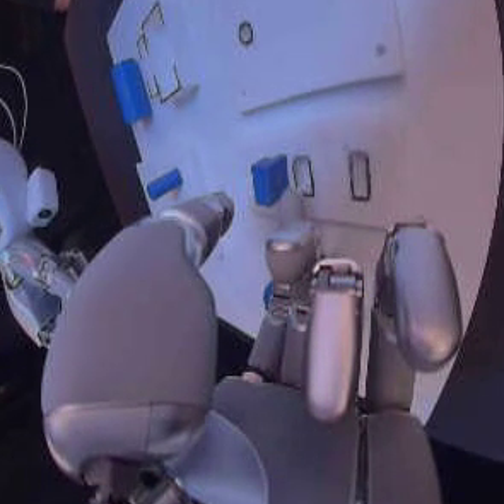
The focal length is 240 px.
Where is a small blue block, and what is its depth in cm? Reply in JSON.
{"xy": [128, 82], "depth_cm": 20.2}
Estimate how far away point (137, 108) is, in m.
0.211
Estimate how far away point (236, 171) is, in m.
0.176
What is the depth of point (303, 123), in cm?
12.4
